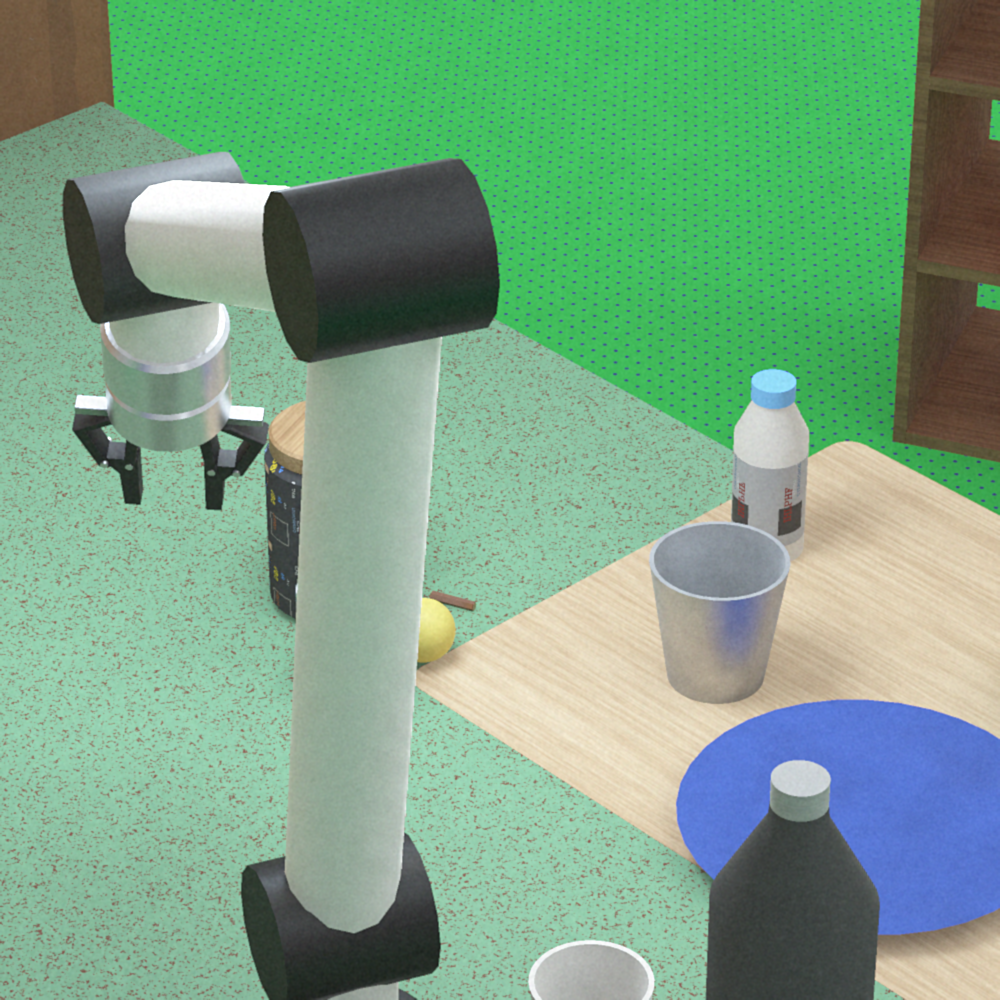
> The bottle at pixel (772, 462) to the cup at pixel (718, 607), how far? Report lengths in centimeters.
18 centimeters
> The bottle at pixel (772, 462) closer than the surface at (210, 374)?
no
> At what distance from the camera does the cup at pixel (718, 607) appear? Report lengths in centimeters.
245 centimeters
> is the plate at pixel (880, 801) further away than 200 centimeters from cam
yes
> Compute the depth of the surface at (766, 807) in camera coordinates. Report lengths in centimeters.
241 centimeters
